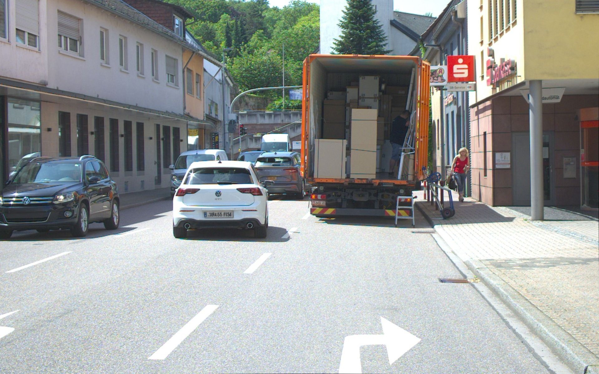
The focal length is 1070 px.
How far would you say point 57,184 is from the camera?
21.5 meters

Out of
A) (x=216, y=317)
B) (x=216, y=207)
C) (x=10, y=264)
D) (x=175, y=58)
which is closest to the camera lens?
(x=216, y=317)

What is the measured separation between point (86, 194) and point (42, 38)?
1220 centimetres

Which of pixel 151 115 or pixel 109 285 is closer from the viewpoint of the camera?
pixel 109 285

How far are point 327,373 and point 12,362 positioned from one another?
7.85 feet

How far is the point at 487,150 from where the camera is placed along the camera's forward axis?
108 feet

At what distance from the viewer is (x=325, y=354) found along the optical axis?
8.51 meters

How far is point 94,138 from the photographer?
37.1 m

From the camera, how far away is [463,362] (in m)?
8.26

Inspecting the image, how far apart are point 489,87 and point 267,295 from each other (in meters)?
20.5

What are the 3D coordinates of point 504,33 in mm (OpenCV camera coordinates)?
(5460, -3908, 28141)

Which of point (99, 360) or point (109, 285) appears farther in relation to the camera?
point (109, 285)

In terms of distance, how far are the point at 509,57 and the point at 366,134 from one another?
4.96m

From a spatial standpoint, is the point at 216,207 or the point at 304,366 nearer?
the point at 304,366

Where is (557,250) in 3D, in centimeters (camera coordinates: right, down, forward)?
(415, 106, 1710)

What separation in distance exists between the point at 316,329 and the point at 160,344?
1.58 metres

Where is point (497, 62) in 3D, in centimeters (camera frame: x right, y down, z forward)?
(562, -338, 3007)

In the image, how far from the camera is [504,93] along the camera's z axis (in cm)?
2833

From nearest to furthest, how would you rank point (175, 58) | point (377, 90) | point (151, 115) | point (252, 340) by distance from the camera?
point (252, 340) → point (377, 90) → point (151, 115) → point (175, 58)

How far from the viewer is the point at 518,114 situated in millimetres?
29220

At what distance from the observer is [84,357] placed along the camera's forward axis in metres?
8.35

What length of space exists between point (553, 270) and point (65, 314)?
262 inches

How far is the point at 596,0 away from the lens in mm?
23515
